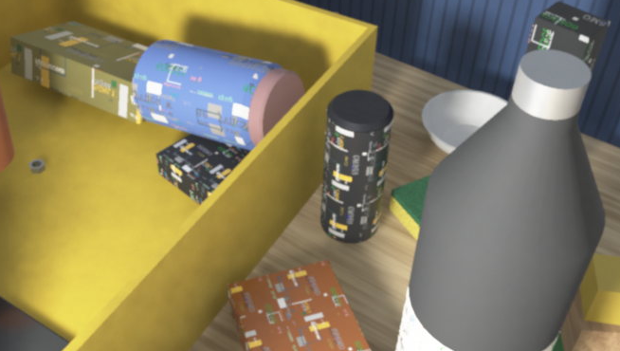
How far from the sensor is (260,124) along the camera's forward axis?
638mm

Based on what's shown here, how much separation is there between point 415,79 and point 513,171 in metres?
0.532

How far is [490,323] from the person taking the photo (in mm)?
372

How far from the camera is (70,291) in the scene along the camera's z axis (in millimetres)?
611

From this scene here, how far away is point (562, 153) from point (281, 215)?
0.353 meters

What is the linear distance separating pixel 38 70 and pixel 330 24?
0.992 ft

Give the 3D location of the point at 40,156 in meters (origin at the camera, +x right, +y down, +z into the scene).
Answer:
(-0.262, -0.019, 0.732)

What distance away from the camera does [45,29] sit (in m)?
0.805

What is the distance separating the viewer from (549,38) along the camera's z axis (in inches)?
22.75

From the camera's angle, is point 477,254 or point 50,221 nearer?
point 477,254

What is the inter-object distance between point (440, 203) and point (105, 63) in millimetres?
488

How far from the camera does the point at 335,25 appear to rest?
721mm

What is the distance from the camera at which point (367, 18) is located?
924 mm

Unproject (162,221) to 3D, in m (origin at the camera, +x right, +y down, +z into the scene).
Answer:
(-0.132, 0.041, 0.672)

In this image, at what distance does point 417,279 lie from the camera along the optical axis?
402mm
